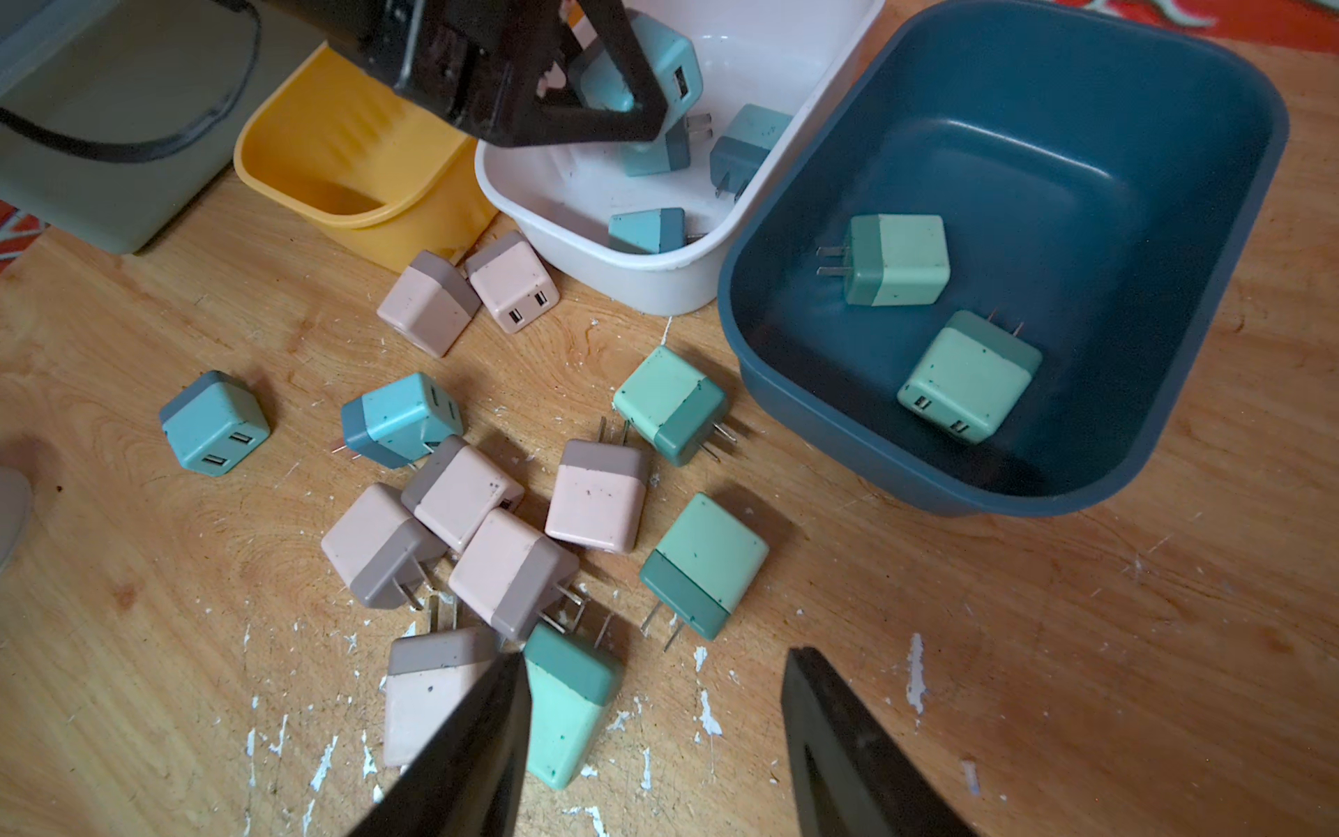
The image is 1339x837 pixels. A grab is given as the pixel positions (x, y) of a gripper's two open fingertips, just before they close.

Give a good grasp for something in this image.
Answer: [[174, 462], [280, 385]]

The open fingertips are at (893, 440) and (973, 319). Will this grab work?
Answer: Yes

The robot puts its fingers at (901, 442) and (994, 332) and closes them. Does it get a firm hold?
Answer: Yes

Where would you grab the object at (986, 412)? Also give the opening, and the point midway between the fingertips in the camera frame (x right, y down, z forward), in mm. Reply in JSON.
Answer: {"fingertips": [[914, 338], [1029, 398]], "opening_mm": 57, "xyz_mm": [158, -19, 235]}

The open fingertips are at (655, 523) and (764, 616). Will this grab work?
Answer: Yes

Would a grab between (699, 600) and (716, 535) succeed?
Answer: No

